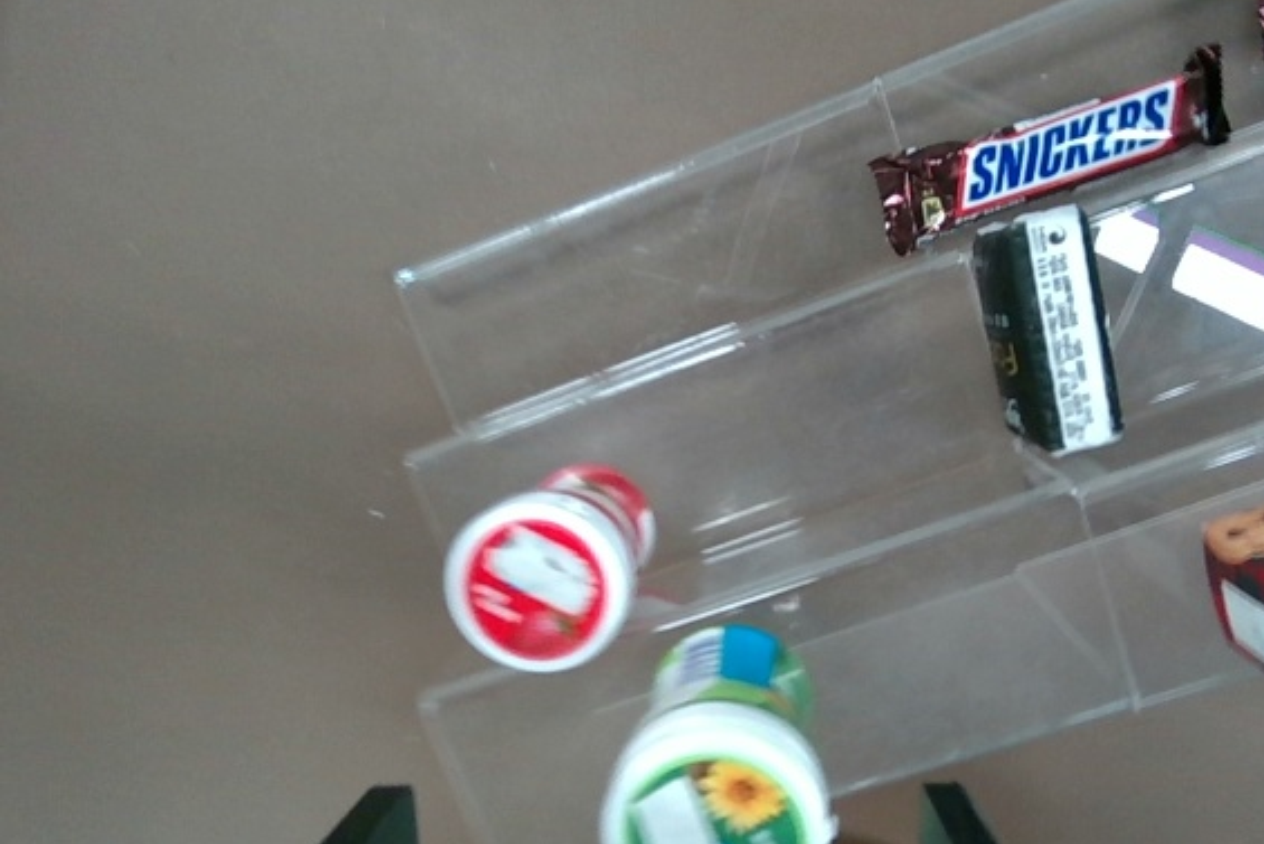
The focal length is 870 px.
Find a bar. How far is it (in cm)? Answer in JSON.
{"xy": [1052, 151], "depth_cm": 34.6}
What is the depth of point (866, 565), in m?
0.284
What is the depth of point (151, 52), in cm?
40.6
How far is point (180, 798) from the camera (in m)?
0.481
